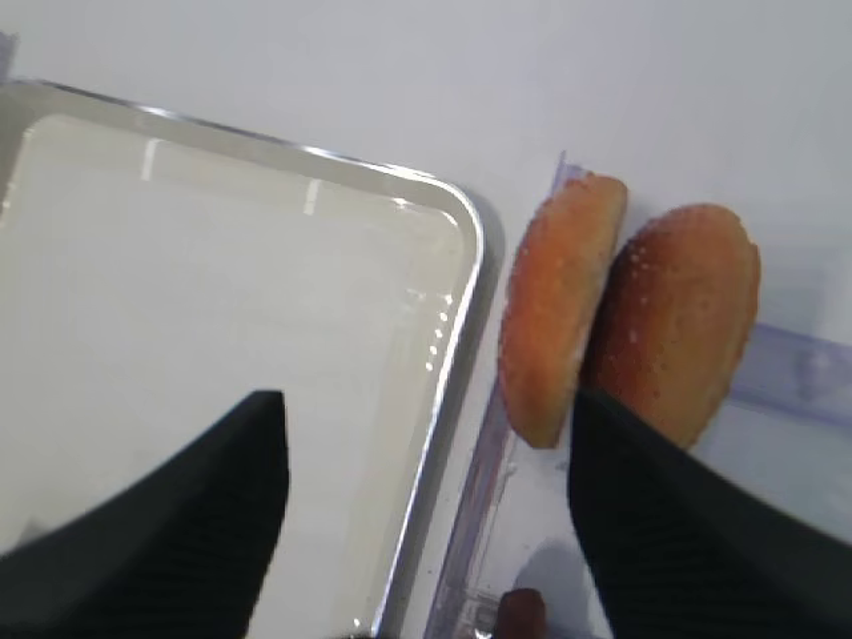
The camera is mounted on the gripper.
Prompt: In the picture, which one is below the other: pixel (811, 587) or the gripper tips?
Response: In the picture, pixel (811, 587) is below the gripper tips.

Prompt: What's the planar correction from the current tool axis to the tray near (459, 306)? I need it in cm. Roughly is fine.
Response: 1 centimeter to the right, 4 centimeters down.

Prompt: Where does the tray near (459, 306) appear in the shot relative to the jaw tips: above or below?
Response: The tray near (459, 306) appears above the jaw tips in the shot.

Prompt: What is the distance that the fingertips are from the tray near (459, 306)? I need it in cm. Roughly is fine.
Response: 17 centimeters.

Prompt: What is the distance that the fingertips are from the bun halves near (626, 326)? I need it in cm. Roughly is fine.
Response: 10 centimeters.

